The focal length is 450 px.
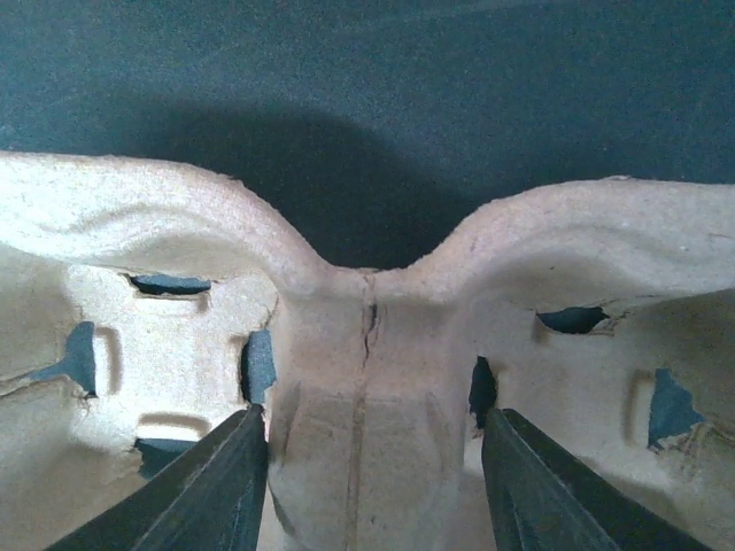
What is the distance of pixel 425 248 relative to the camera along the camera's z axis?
117 mm

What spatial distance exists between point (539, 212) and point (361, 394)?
0.042m

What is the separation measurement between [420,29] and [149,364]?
0.113 meters

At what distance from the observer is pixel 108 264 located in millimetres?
89

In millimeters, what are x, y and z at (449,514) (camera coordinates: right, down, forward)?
(16, 44, 83)

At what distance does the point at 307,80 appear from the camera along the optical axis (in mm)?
112

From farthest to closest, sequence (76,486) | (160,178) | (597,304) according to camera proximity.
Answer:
(76,486)
(597,304)
(160,178)

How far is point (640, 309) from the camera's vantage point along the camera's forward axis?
11.0cm

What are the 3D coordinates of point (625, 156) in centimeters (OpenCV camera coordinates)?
(6.5, -3.0, 11.1)

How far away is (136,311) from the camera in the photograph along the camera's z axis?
121 millimetres

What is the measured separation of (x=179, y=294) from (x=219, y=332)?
0.015 meters

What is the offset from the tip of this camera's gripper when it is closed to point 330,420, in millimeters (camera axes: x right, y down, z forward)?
(-8, -8, -18)

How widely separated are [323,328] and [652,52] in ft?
0.339

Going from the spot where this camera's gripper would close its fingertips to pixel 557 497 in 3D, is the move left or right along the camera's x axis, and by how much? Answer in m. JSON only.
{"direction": "right", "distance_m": 0.023}

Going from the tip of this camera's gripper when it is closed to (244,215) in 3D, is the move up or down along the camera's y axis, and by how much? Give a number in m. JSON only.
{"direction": "up", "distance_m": 0.043}

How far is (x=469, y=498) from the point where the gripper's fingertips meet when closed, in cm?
4.1

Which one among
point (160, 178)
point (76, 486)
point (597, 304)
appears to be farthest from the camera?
point (76, 486)

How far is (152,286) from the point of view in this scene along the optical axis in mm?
121

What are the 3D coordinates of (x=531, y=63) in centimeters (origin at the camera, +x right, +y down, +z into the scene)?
(4.1, -5.2, 10.9)

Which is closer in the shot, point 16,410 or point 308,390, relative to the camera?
point 308,390

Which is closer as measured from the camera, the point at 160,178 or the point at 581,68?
the point at 160,178

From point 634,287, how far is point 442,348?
3.6cm

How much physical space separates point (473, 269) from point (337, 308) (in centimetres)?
2.4

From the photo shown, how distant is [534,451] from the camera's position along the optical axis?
0.229 ft

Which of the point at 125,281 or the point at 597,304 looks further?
the point at 125,281

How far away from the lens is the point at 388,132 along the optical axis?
0.371 feet

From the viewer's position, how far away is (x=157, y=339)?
0.122 meters
